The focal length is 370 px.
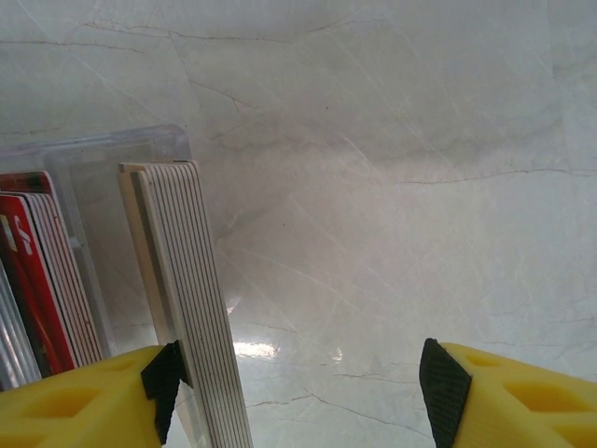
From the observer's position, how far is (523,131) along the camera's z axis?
0.163 metres

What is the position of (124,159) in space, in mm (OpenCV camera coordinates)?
(-66, -26, 142)

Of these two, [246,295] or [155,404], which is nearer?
[155,404]

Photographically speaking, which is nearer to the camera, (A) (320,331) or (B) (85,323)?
(B) (85,323)

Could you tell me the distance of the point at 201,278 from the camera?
7.7 centimetres

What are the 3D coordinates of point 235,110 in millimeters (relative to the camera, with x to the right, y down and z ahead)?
(-23, -45, 144)

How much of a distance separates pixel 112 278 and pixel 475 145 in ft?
0.547

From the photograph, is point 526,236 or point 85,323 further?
point 526,236

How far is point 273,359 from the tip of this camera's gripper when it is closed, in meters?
0.085

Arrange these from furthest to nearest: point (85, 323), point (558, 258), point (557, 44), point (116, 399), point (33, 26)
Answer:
point (558, 258) > point (557, 44) > point (33, 26) > point (85, 323) > point (116, 399)

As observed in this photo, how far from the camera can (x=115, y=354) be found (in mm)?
160

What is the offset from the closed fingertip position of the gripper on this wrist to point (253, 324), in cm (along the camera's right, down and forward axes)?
(-2.0, 1.0, 7.3)

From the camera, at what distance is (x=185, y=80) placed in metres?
0.139

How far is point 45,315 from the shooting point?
0.328 feet

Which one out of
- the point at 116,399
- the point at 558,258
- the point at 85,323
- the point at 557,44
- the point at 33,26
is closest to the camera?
the point at 116,399

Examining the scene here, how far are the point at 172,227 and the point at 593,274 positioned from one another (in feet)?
0.699

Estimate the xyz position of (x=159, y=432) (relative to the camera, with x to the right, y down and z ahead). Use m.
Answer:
(-0.031, 0.047, 0.083)

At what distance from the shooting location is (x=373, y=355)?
179mm

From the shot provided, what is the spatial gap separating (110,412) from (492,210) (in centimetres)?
16.9

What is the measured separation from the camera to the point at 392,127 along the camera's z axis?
15.4 centimetres

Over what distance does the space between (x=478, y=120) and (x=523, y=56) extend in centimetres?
3.2

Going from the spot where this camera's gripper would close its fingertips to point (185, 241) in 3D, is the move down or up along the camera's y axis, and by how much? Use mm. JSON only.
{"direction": "up", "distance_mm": 32}

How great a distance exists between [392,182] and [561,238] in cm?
9.4

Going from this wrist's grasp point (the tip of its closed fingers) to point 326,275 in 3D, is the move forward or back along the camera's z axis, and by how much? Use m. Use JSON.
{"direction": "forward", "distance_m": 0.073}

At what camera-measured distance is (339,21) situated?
14.2 cm

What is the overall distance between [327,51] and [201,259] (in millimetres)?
106

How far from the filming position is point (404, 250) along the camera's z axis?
0.168 m
